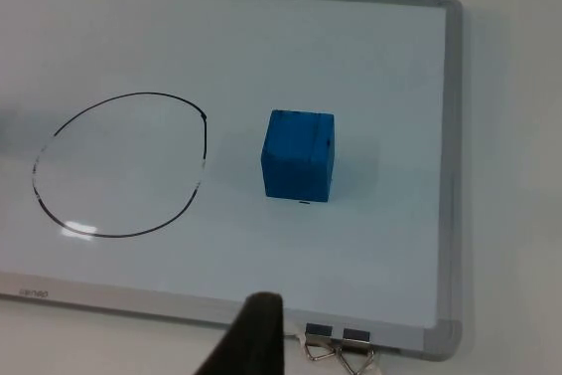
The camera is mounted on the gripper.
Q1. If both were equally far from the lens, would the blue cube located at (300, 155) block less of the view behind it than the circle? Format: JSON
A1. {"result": "yes"}

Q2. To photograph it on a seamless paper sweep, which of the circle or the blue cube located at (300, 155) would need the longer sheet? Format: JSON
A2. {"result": "the circle"}

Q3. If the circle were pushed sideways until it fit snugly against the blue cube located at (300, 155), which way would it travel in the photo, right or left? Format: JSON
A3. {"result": "right"}

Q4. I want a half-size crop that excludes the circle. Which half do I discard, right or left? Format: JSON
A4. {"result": "left"}

